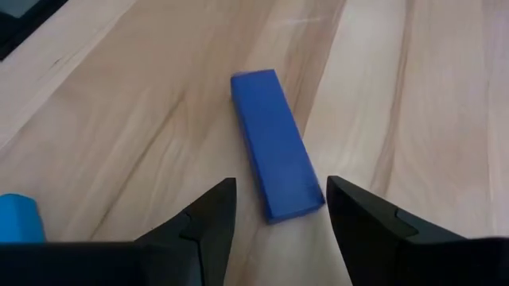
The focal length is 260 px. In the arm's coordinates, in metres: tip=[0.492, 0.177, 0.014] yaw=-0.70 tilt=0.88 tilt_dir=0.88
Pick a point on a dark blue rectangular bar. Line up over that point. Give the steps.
Dark blue rectangular bar: pixel (275, 145)
Where the gripper would land: (281, 188)
Offset right in the image ~ -0.002 m
Offset up in the image ~ 0.019 m
Image right, in the arm's axes = (cos(yaw), sin(yaw)) = (cos(-0.70), sin(-0.70)) = (0.765, -0.644)
Image up, in the arm's axes = (-sin(yaw), cos(yaw)) = (0.644, 0.765)
Move = offset right * image right + offset up * image up = -0.002 * (0.765, -0.644) + 0.019 * (0.644, 0.765) = (0.011, 0.016) m
New position = tip + move = (0.492, 0.177) + (0.011, 0.016) = (0.503, 0.193) m
Distance to move = sqrt(0.011**2 + 0.016**2) = 0.019 m
Lined up before moving (within 0.02 m)? 0.019 < 0.02, so yes
